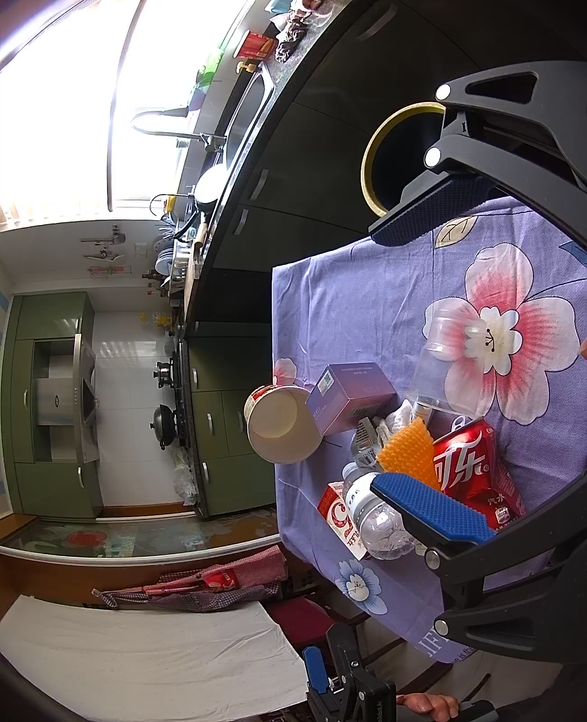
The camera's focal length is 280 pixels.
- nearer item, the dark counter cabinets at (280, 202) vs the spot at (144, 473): the dark counter cabinets at (280, 202)
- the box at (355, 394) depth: 0.30 meters
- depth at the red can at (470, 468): 0.17 meters
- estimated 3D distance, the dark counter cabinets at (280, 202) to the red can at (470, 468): 0.91 meters
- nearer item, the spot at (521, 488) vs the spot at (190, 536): the spot at (521, 488)
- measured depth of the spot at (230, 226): 0.89 meters
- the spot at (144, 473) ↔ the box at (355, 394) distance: 2.24 meters
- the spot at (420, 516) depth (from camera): 0.07 meters
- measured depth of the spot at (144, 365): 2.12 meters
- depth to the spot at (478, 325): 0.23 meters
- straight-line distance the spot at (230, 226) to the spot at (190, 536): 1.60 meters
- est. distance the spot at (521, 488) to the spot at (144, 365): 2.46 meters
